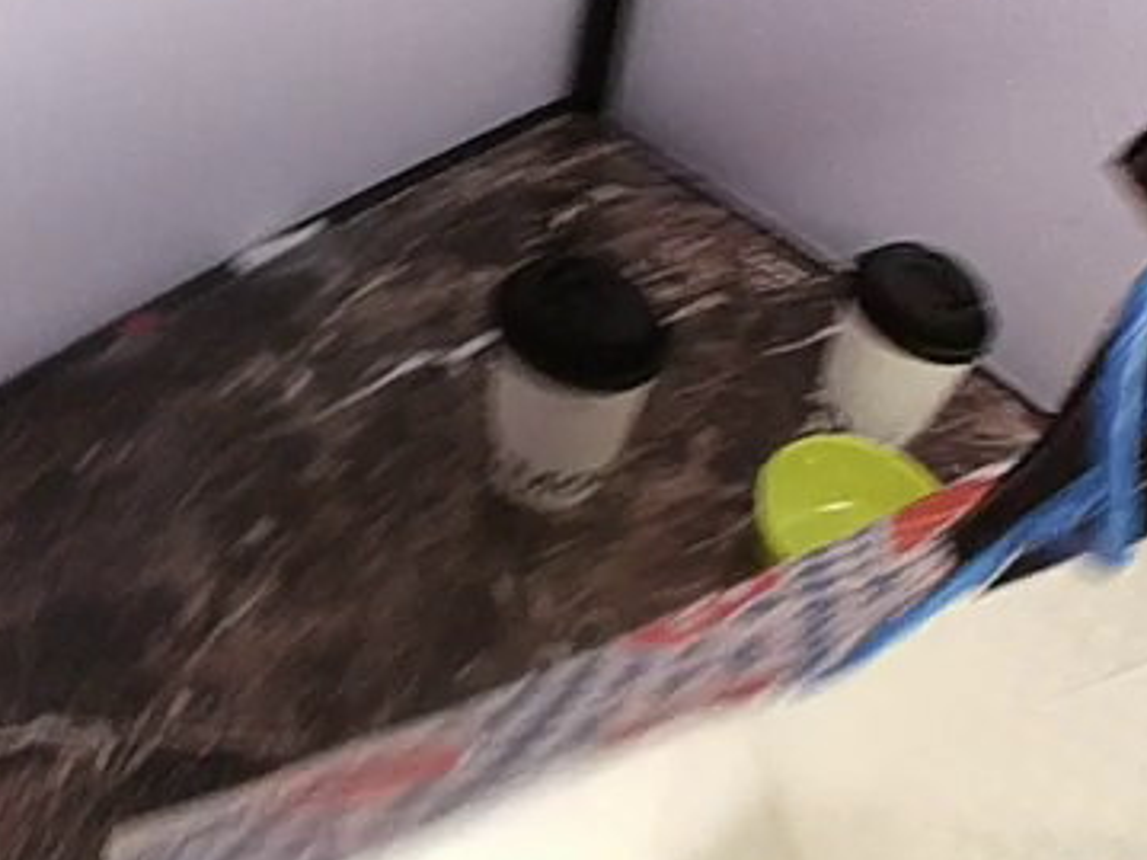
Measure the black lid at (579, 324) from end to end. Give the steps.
Actual size ≈ 8.3 cm
Edge pixels: (520, 265), (640, 385)
Apparent size = √((640 - 520)² + (385 - 265)²) = 170 px
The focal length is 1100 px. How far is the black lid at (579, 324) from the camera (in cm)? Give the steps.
Depth = focal length · actual size / apparent size = 1100 · 8.3 / 170 = 53.7 cm
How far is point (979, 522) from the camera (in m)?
0.203
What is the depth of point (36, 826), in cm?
45.1
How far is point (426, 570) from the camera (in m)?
0.553
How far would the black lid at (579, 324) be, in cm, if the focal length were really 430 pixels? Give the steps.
Depth = focal length · actual size / apparent size = 430 · 8.3 / 170 = 21.0 cm
